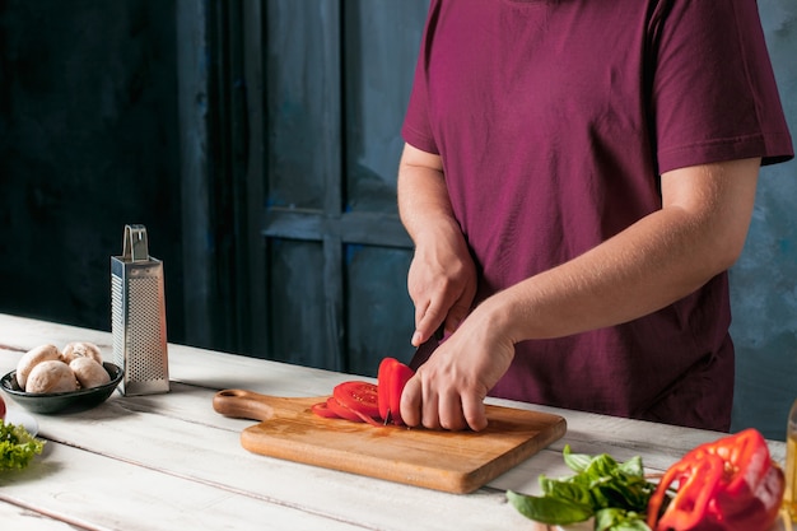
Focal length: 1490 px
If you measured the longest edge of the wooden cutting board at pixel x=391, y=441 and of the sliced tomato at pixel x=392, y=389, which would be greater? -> The wooden cutting board, I'd say.
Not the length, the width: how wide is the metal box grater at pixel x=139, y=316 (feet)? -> My estimate is 0.2 feet.
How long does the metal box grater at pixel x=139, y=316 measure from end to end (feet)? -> About 0.7 feet, I think.
